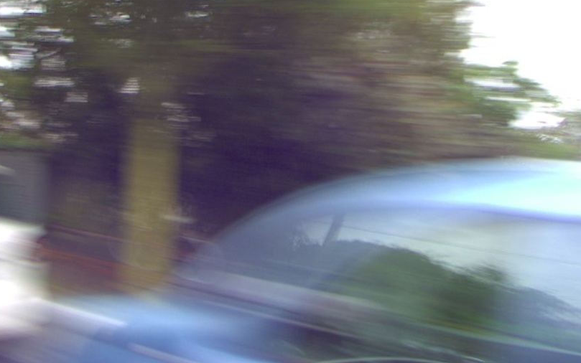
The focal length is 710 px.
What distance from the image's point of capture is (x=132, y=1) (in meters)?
6.29

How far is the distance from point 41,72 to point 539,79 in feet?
21.9

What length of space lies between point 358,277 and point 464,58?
23.7 ft

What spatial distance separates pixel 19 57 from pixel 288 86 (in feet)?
12.6

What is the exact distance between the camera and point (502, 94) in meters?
8.85

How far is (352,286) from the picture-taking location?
149 inches

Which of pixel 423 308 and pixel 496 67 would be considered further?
pixel 496 67

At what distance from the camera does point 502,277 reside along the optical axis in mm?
1916

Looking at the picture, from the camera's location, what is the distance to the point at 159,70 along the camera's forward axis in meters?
6.03

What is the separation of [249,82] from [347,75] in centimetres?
139

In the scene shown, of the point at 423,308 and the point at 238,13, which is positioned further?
the point at 238,13

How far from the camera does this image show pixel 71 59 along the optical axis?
27.2 feet

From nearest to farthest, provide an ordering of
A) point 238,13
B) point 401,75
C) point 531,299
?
point 531,299 → point 238,13 → point 401,75

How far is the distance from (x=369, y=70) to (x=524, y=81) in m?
2.18

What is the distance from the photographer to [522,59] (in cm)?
890

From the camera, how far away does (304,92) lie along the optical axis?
32.2ft

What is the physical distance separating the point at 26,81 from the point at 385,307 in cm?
876

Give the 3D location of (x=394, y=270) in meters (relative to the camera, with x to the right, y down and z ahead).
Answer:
(0.53, 0.45, 3.72)

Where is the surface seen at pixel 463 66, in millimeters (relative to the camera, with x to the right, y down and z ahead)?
(2429, -1574, 10290)

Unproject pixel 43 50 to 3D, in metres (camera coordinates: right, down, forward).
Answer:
(-3.09, -1.57, 8.67)

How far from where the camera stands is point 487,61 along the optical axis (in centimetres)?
927

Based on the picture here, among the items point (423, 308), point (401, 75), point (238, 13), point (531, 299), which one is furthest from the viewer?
point (401, 75)

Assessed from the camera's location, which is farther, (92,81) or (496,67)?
(92,81)
